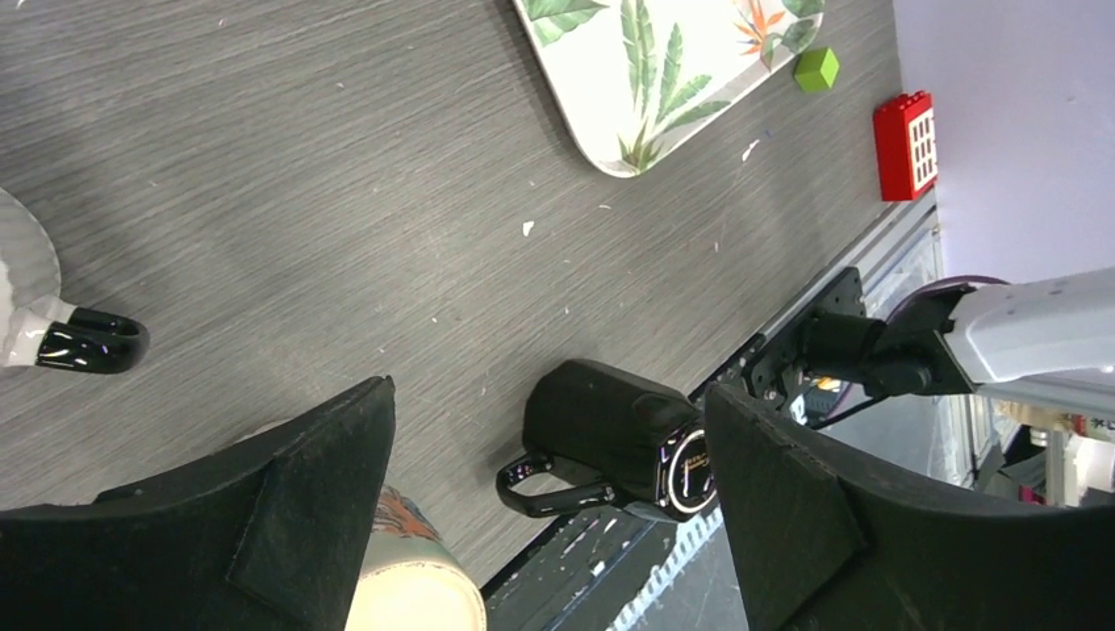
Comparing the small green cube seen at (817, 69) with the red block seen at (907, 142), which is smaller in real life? small green cube
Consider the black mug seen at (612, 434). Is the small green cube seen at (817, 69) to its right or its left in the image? right
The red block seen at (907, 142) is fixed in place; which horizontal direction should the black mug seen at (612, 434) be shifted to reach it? right
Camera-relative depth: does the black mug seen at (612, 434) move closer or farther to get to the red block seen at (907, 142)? farther
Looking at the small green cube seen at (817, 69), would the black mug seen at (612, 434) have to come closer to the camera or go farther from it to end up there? farther
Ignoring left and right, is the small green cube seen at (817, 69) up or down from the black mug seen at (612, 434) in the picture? up
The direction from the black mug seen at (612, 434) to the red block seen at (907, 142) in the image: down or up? up
